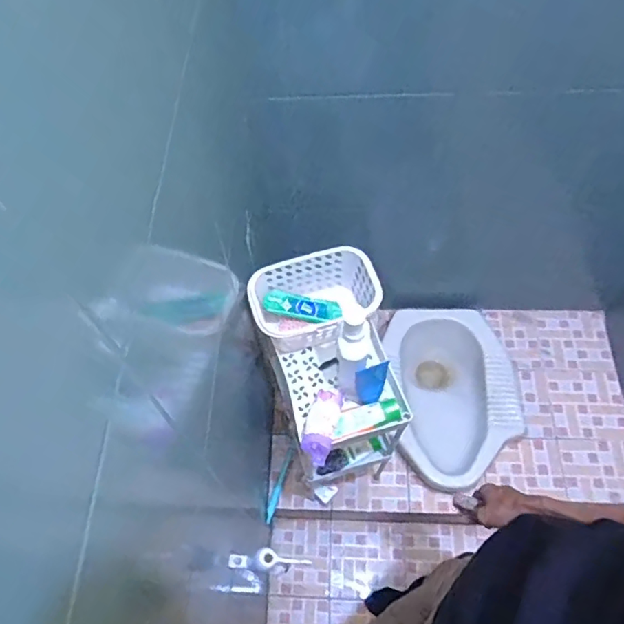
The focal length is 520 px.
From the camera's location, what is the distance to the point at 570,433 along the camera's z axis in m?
1.44

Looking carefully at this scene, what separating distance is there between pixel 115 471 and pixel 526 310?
1301 millimetres

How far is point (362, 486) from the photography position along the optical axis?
4.495ft

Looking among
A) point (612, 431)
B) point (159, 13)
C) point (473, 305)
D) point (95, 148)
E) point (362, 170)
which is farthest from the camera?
point (473, 305)

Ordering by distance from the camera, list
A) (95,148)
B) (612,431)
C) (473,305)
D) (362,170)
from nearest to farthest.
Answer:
(95,148) → (362,170) → (612,431) → (473,305)

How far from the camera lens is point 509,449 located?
1412 millimetres

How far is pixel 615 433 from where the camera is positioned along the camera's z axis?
1.44 meters

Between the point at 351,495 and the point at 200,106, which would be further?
the point at 351,495

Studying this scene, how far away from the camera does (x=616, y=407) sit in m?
1.47

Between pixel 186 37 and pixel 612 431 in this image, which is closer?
pixel 186 37

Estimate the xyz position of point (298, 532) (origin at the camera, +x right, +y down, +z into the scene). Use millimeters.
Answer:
(-38, 631, 1435)

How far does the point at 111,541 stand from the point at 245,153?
1008mm

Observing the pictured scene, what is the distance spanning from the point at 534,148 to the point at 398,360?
673 mm

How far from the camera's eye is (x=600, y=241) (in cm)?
145.9

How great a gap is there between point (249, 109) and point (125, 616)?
120.9 cm

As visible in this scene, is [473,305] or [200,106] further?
[473,305]

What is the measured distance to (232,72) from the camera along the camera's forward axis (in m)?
1.02

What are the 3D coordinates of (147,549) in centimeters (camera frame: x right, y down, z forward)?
(-43.3, 62.6, 130.9)

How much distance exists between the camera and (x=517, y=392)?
148.9 centimetres

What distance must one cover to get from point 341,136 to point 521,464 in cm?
96.0

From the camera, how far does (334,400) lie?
92.9 centimetres

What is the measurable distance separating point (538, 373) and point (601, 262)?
0.36m

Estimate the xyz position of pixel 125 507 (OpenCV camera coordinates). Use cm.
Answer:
(-49.2, 51.6, 131.6)
